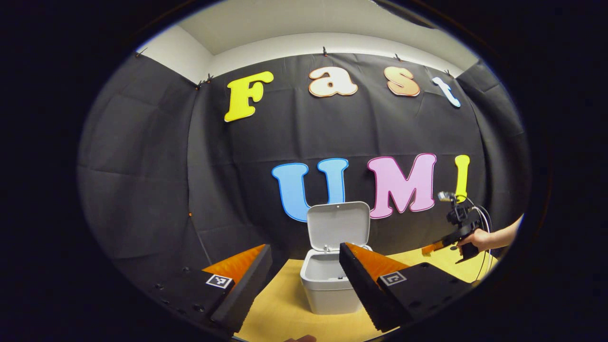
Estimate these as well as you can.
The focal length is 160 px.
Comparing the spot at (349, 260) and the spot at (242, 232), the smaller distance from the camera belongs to the spot at (349, 260).
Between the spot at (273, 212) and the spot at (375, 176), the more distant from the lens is the spot at (273, 212).
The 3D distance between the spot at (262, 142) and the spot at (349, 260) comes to 67.3 cm.
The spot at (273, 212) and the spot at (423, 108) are 98.4 cm apart.
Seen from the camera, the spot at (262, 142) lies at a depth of 68.2 cm.
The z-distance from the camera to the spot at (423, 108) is 53.1 cm.
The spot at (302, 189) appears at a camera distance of 65.6 cm.
